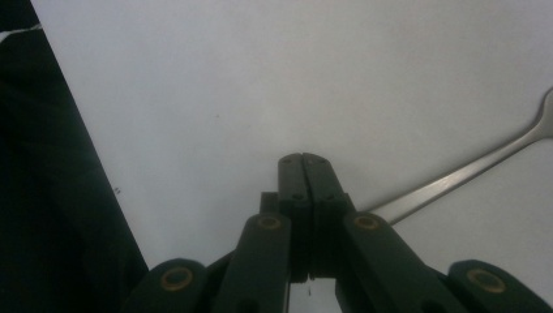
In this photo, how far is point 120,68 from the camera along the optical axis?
0.408 feet

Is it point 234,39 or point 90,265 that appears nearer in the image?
point 234,39

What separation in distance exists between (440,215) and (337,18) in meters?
0.09

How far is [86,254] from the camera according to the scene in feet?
0.58

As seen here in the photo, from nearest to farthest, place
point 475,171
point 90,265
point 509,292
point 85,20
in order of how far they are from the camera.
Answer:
point 509,292, point 475,171, point 85,20, point 90,265

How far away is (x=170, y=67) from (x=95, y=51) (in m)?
0.04

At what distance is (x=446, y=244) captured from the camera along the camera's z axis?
10.7 cm

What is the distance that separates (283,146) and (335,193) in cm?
4.4

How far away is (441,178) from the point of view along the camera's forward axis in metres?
0.11

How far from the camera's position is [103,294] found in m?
0.17

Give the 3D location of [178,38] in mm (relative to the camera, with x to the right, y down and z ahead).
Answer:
(-42, -51, 122)

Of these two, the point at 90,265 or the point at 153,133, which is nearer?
the point at 153,133

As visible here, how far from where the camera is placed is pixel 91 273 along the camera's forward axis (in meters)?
0.18

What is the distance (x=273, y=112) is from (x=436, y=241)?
8.0cm

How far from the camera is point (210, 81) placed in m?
0.12

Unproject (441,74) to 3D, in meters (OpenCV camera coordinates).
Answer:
(0.064, -0.031, 0.108)

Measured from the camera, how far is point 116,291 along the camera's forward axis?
0.574 feet

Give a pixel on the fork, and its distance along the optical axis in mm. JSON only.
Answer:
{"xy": [470, 172], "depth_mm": 104}
